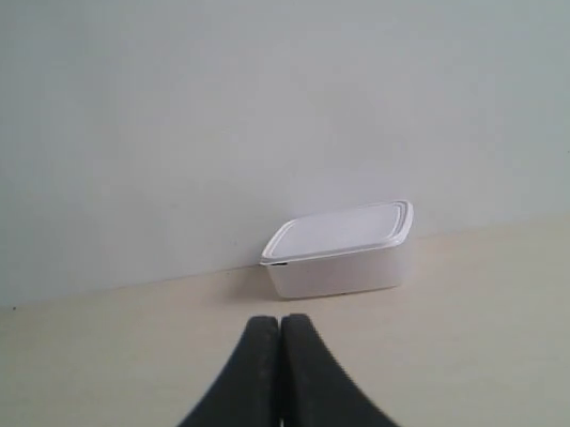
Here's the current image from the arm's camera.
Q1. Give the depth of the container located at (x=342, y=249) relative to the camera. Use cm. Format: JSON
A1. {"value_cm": 61.9}

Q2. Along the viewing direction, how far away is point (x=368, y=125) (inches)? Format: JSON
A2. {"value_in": 26.3}

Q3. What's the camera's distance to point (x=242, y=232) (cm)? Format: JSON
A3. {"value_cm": 79.5}

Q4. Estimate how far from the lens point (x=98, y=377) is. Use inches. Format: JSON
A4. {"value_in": 25.1}

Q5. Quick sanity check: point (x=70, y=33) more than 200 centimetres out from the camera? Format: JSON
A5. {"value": false}

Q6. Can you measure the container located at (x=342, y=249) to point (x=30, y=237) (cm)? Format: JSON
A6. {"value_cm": 58.6}

